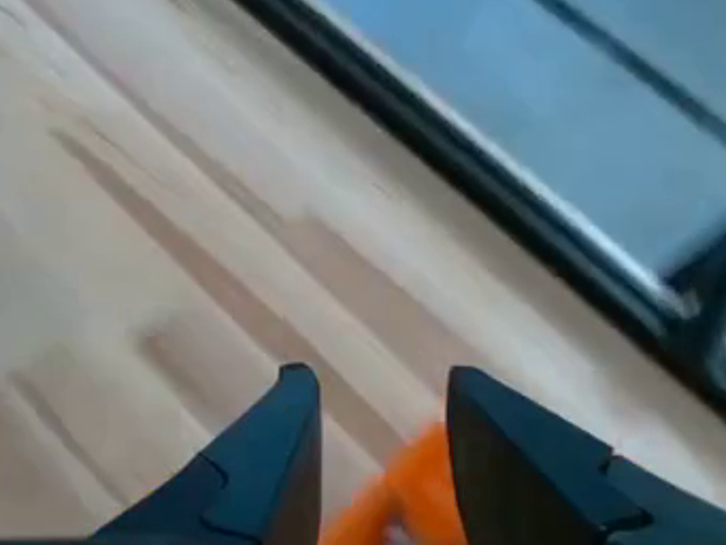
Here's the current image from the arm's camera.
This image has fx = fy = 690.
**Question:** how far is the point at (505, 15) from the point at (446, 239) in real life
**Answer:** Approx. 1.574 m.

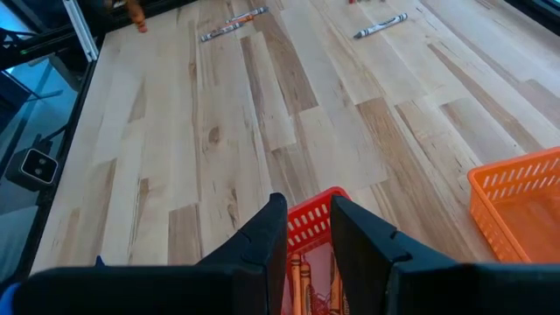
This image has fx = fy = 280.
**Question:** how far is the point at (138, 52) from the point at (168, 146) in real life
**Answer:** Approx. 0.300 m.

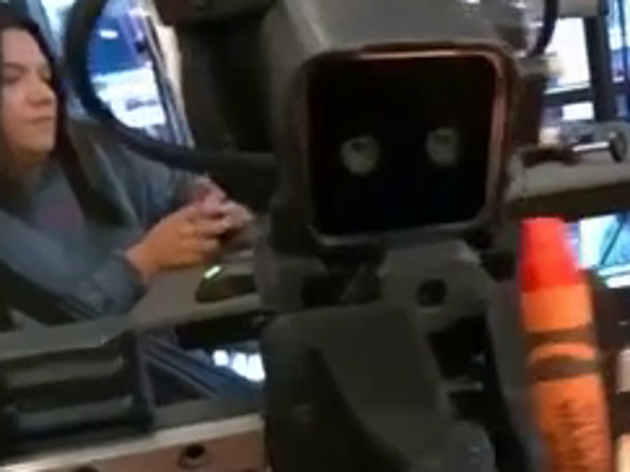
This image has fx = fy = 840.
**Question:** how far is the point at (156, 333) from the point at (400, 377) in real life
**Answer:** Approx. 0.989 m.

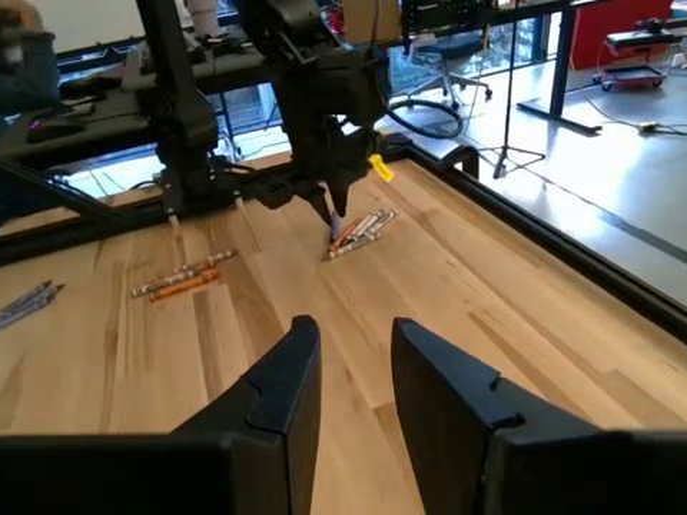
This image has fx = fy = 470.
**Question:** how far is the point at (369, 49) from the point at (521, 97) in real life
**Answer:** Approx. 3.640 m.

